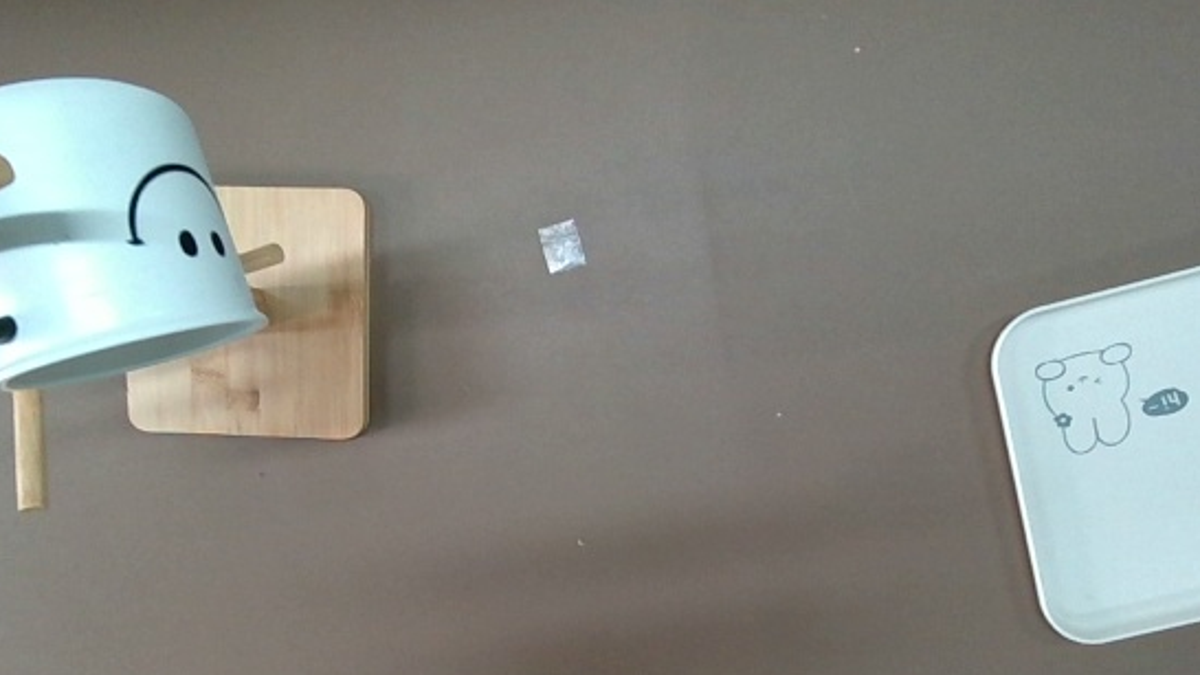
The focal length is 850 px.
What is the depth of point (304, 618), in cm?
57.9
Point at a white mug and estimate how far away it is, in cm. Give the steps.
Position in the image: (102, 267)
Opposite edges: (7, 86), (86, 379)
Size in pixels = sqrt((86 - 7)^2 + (379 - 86)^2) = 303 px
Real size ≈ 9.6 cm
Distance from the camera = focal length * real size / size in pixels = 850 * 9.6 / 303 = 26.9 cm
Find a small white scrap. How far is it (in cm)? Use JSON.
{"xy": [561, 240], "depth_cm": 54.2}
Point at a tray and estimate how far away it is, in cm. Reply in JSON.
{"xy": [1141, 388], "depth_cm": 52.8}
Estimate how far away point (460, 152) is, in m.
0.540
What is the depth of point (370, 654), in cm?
57.9
